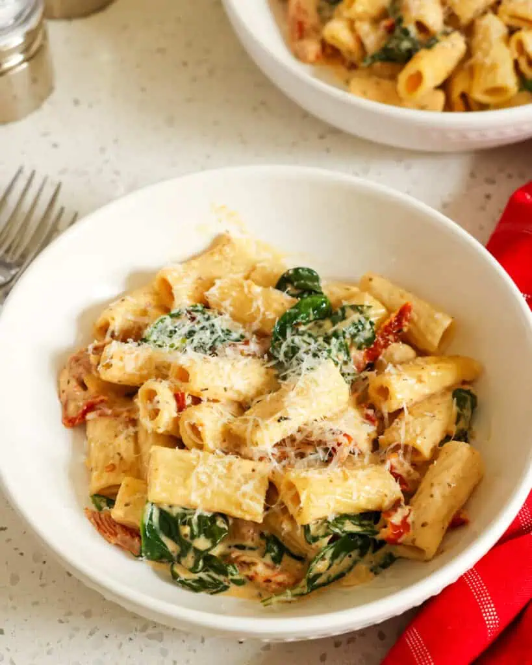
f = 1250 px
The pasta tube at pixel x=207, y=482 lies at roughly 47.9cm from the camera.
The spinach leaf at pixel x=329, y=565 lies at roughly 47.6cm from the camera.
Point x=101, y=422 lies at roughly 51.6cm from the camera.
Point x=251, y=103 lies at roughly 68.3cm from the camera.
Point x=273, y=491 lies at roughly 49.5cm from the camera.
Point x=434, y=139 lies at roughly 61.1cm from the camera.
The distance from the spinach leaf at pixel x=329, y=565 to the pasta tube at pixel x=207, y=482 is 5.6cm.
